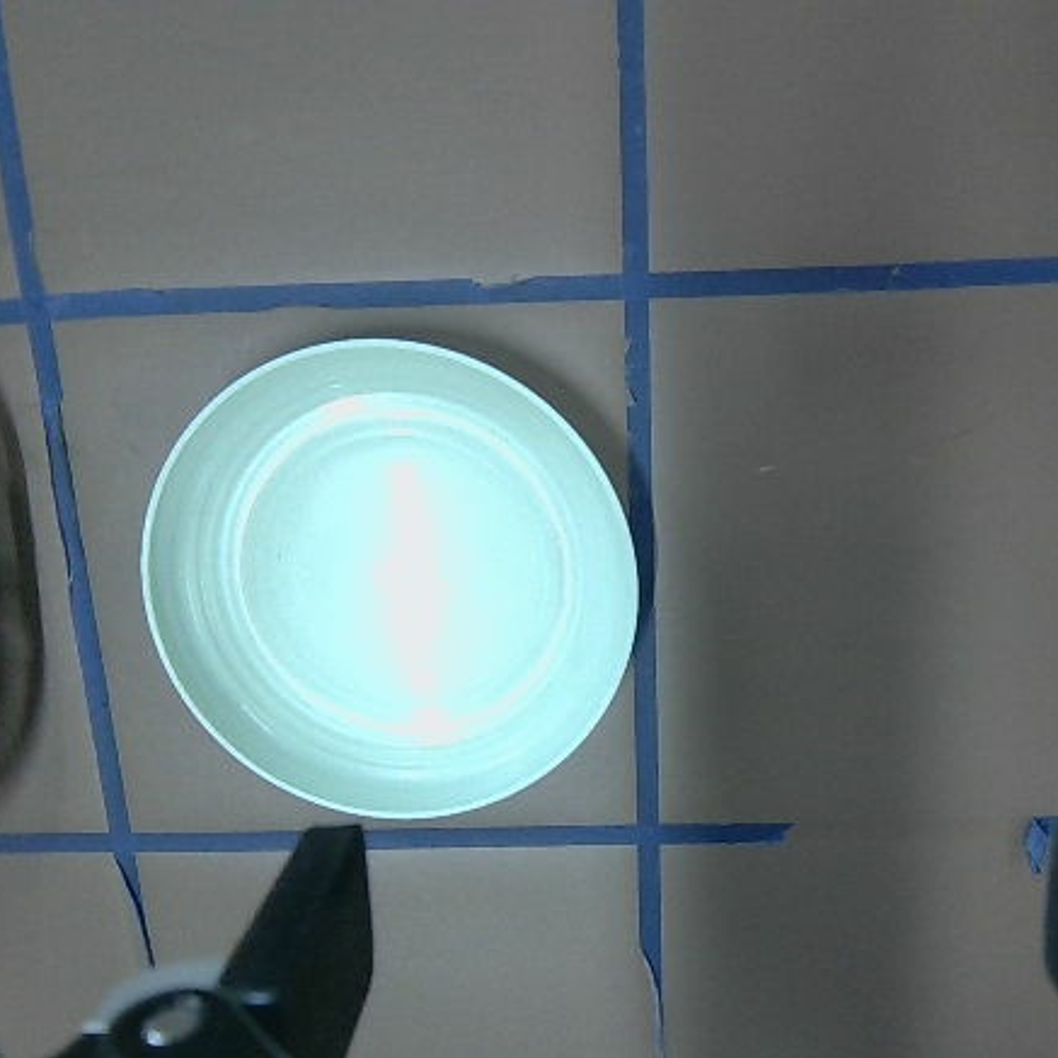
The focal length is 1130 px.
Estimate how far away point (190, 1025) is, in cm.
9.9
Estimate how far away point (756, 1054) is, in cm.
53.6
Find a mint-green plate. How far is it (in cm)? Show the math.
Pixel: (393, 575)
Edges: (144, 578), (635, 578)
Size in pixels = 635 - 144 = 491 px
Physical size: about 19.8 cm
Depth = focal length * physical size / size in pixels = 1130 * 19.8 / 491 = 45.6 cm
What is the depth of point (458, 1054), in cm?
54.0
